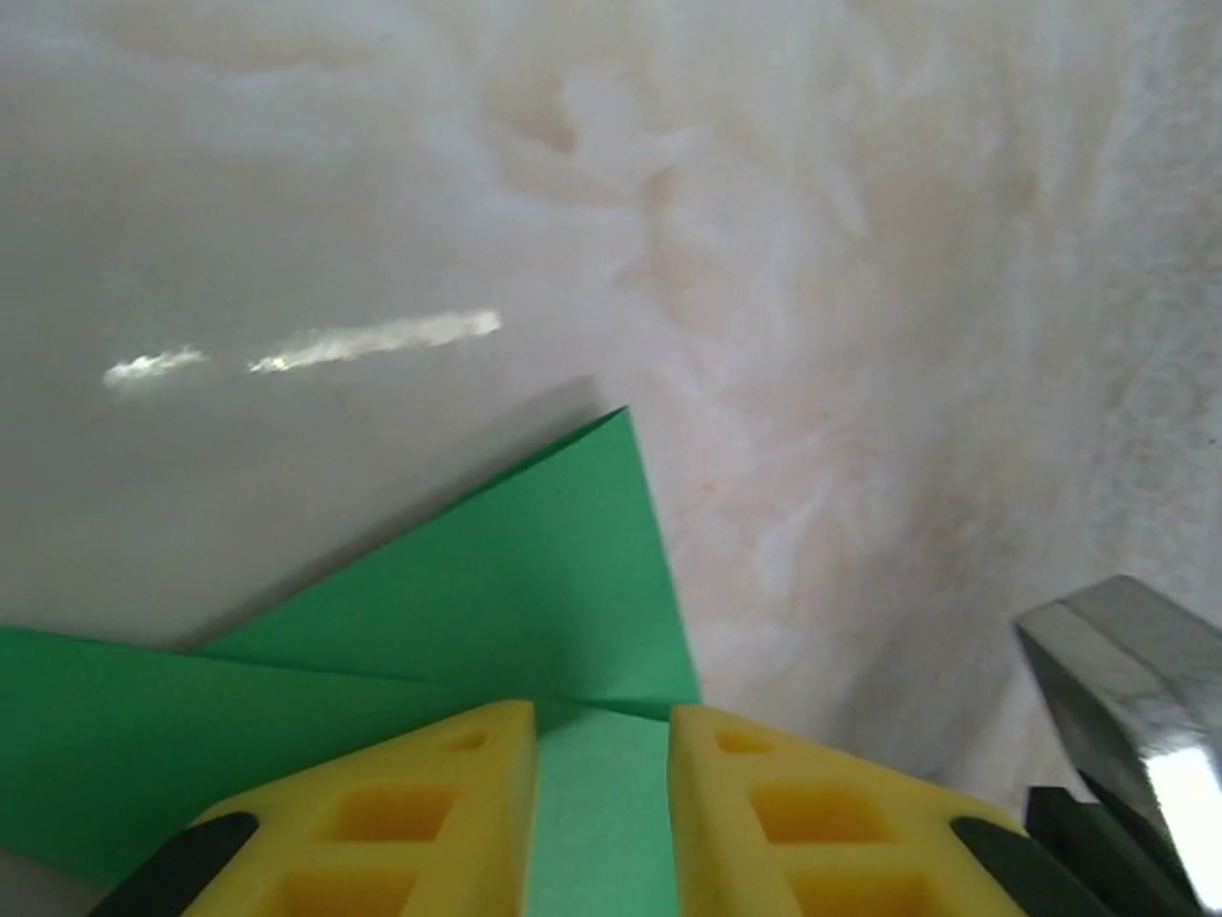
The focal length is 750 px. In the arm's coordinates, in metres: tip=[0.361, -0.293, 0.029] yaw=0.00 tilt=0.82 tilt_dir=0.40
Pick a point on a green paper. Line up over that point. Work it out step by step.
Green paper: at (531, 593)
Going straight down, the gripper lands at: (554, 712)
Gap right in the picture ≈ -0.003 m
Gap up in the picture ≈ 0.017 m
Picture right, in the arm's axes = (cos(yaw), sin(yaw)) = (cos(0.00), sin(0.00)) = (1.000, 0.000)
Picture up, in the arm's axes = (-sin(yaw), cos(yaw)) = (0.000, 1.000)
Move = gap right · picture right + gap up · picture up = -0.003 · (1.000, 0.000) + 0.017 · (0.000, 1.000) = (-0.003, 0.017) m
Goal = tip + move = (0.361, -0.293) + (-0.003, 0.017) = (0.358, -0.276) m
Length of the move = √((-0.003)² + 0.017²) = 0.017 m
Lined up to begin with (within 0.02 m)? 0.017 < 0.02, so yes
